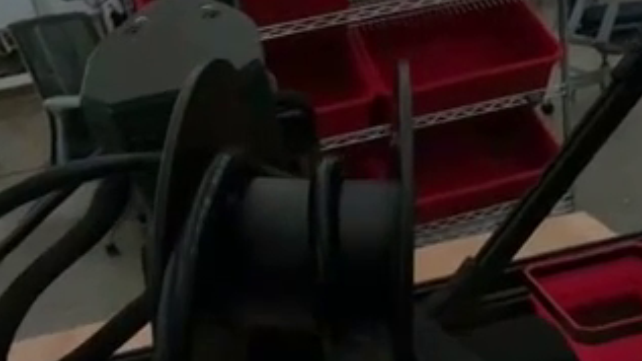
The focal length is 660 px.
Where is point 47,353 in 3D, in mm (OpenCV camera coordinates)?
(-281, 179, 671)

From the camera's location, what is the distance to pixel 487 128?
2042 mm

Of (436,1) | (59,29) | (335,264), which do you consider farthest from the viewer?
(59,29)

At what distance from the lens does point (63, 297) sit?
267.9 centimetres

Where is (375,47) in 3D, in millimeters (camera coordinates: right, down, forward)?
(164, -388, 1970)

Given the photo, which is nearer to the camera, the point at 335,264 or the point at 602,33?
the point at 335,264

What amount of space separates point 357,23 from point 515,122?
1.935 feet

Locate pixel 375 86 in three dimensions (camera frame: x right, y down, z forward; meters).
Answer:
(0.155, -0.260, 1.857)

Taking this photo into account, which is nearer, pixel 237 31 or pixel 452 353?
pixel 452 353

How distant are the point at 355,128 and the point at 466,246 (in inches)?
46.72

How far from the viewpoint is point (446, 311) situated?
0.569 metres

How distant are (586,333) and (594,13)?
136.31 inches

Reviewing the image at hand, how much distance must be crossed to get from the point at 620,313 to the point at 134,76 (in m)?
0.464

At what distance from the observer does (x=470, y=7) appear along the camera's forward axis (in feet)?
6.621

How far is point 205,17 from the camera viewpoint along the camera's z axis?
0.825 ft

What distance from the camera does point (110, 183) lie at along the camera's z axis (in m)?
0.209

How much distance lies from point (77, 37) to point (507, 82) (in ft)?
7.155

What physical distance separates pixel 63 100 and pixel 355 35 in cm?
163.3

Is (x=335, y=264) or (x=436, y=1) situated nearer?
(x=335, y=264)

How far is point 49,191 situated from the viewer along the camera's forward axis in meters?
0.192

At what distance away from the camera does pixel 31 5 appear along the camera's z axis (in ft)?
13.370

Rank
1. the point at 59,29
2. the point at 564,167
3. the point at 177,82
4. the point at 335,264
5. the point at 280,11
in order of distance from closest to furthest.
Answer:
the point at 335,264, the point at 177,82, the point at 564,167, the point at 280,11, the point at 59,29

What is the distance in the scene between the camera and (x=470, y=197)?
6.215ft
